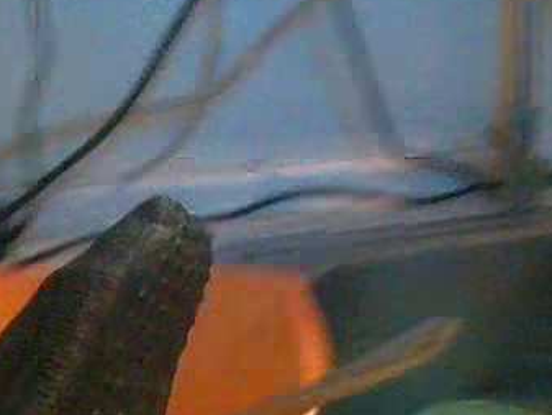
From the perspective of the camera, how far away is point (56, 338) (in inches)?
2.74

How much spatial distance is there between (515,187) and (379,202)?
119 mm

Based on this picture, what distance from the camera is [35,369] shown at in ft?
0.22

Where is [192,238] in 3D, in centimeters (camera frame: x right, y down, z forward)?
(-1.2, 0.4, 9.8)

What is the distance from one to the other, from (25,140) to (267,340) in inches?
12.68

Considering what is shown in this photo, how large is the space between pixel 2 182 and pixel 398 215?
1.036 feet

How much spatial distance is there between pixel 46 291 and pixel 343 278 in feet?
1.41

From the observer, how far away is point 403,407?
21.61 inches

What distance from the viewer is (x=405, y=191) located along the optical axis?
58.7 centimetres

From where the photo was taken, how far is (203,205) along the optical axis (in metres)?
0.56

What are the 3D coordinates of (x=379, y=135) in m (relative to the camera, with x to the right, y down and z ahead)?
(0.089, -0.062, 0.567)

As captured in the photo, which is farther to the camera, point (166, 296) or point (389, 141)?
point (389, 141)

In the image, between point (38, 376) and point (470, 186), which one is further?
point (470, 186)

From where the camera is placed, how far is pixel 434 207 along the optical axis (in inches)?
22.99

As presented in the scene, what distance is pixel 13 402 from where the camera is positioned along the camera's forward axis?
6.3cm

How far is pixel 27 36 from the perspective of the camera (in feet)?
1.62

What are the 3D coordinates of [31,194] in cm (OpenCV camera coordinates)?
(-18.0, -1.0, 51.8)

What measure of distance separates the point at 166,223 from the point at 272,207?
0.48m

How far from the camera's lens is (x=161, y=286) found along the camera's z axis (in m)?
0.09
